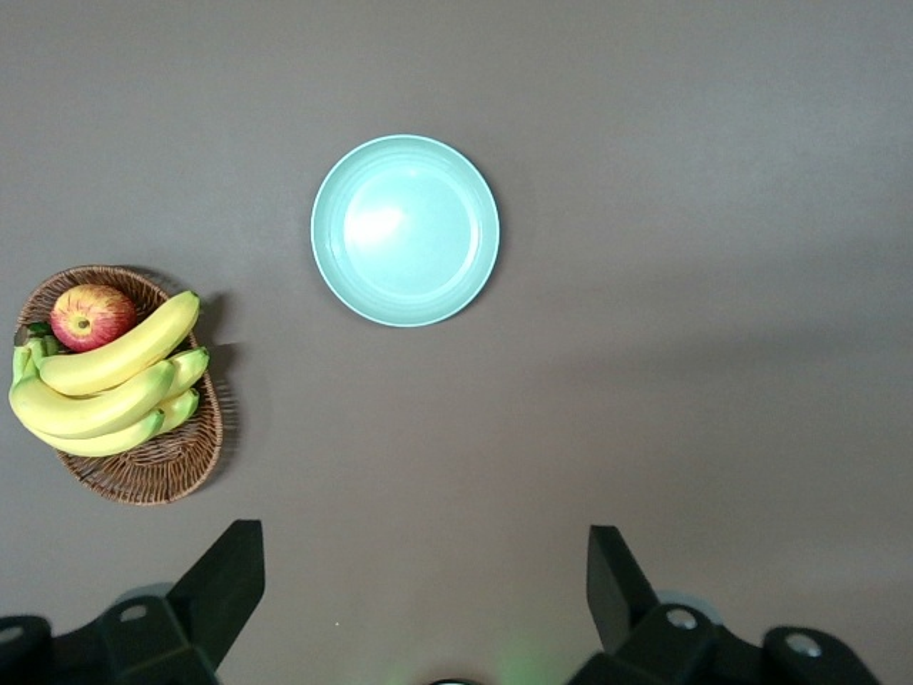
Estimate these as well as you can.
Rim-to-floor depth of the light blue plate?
1.7 cm.
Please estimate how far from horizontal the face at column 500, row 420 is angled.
0°.
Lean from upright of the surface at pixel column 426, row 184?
87°.
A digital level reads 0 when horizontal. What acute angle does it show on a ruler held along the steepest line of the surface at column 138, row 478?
30°.
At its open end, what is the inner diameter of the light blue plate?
18.5 cm.
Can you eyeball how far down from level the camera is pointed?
79°.
